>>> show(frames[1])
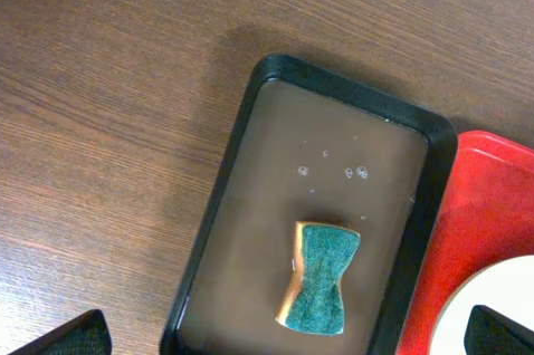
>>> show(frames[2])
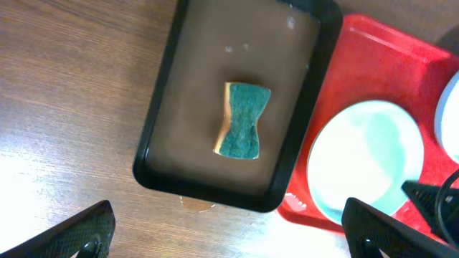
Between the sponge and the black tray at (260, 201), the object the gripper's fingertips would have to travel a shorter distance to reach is the sponge.
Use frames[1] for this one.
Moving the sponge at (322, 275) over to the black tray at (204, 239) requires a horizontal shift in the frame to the left.
